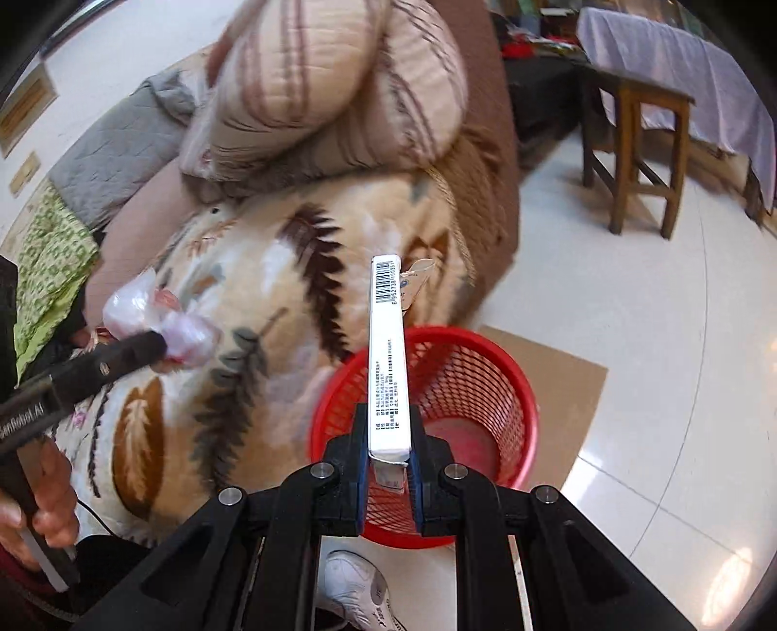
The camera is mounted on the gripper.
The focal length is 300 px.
Before I do anything, I need to know how wide the flat white carton at (x=389, y=355) is. Report lengths in cm. Tell me briefly.
Best guess: 1.4 cm.
